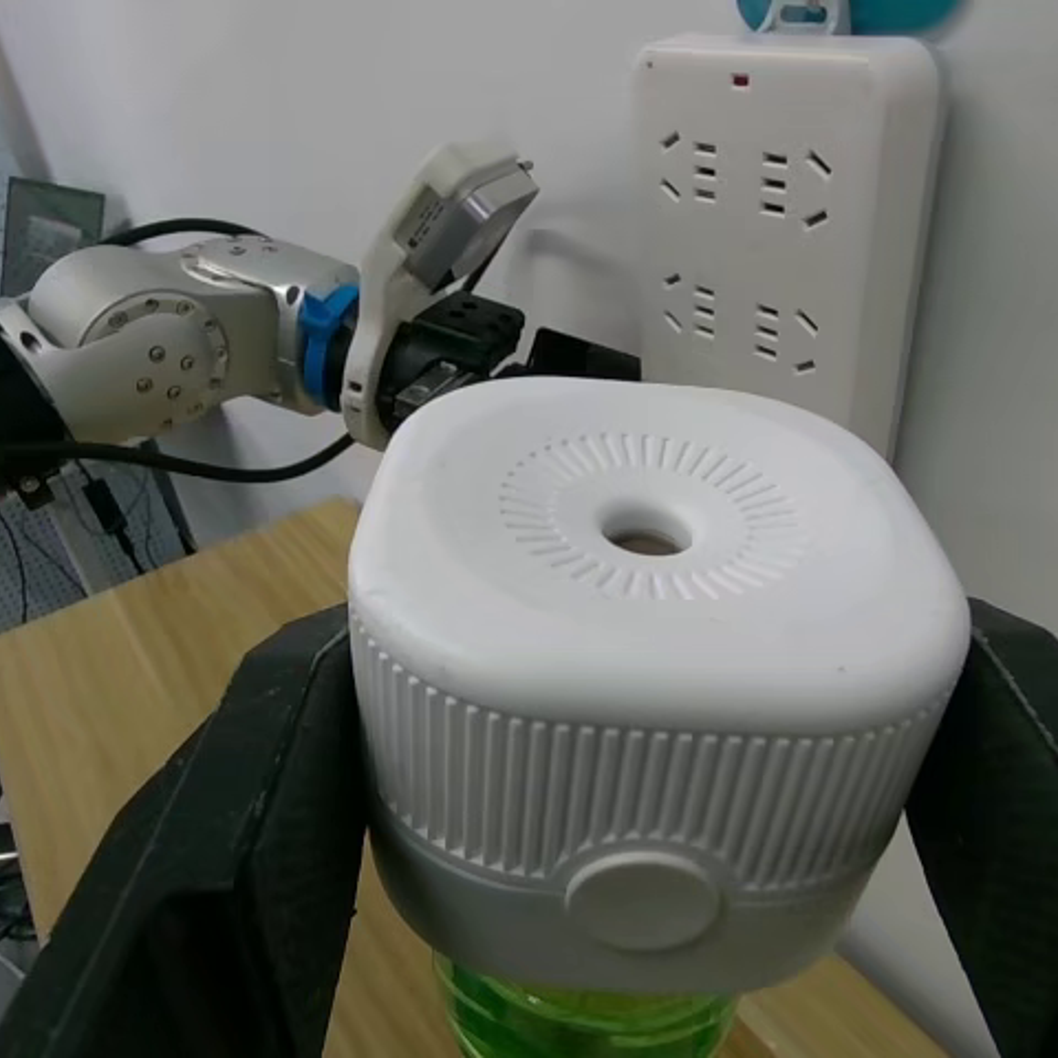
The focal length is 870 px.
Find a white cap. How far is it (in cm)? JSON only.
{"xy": [646, 761], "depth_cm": 6.5}
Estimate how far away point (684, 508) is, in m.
0.088
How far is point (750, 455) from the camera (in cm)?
9.7
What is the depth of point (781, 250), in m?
0.240
